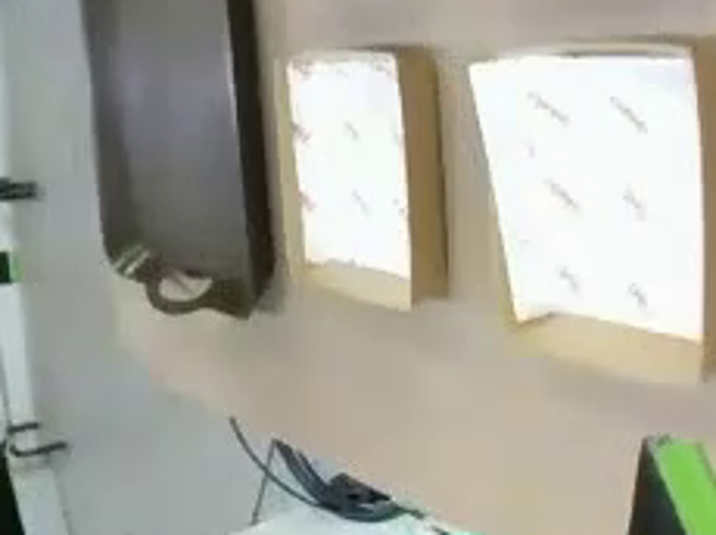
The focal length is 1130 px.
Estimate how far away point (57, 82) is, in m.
3.514
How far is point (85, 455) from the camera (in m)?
3.761
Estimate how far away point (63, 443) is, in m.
3.962
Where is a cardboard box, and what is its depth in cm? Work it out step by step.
Pixel: (605, 150)
Opposite edges: (595, 44), (620, 372)
Apparent span = √((620 − 595)² + (372 − 44)²) = 329 px
Real span ≈ 15.0 cm
Distance from the camera = focal length × real span ÷ apparent span = 1130 × 15.0 ÷ 329 = 51.5 cm
